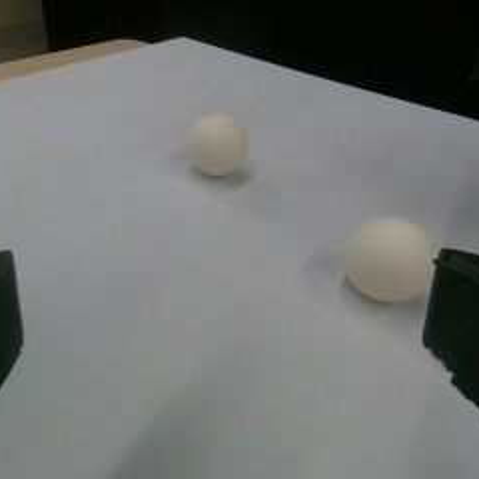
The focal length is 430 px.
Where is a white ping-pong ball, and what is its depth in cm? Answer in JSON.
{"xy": [390, 252], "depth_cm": 18.9}
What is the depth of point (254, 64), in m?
0.50
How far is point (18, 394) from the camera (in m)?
0.16
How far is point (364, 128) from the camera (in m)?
0.38
